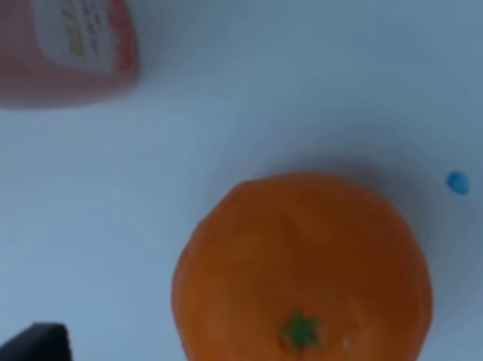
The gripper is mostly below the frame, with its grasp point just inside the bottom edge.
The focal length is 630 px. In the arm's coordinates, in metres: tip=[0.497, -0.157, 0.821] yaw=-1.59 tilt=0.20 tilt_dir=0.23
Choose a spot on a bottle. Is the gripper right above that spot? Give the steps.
Bottle: pixel (53, 41)
Where the gripper would land: (327, 274)
Error right in the image ≈ -0.065 m
Error up in the image ≈ 0.059 m
Image right, in the arm's axes = (cos(yaw), sin(yaw)) = (cos(-1.59), sin(-1.59)) = (-0.019, -1.000)
Image up, in the arm's axes = (-sin(yaw), cos(yaw)) = (1.000, -0.019)
Move = error right * image right + error up * image up = -0.065 * (-0.019, -1.000) + 0.059 * (1.000, -0.019) = (0.060, 0.064) m
Target = tip + move = (0.497, -0.157) + (0.060, 0.064) = (0.557, -0.093) m
Distance to move = sqrt(0.060^2 + 0.064^2) = 0.088 m
Lined up (within 0.02 m)? 0.088 >= 0.02, so no
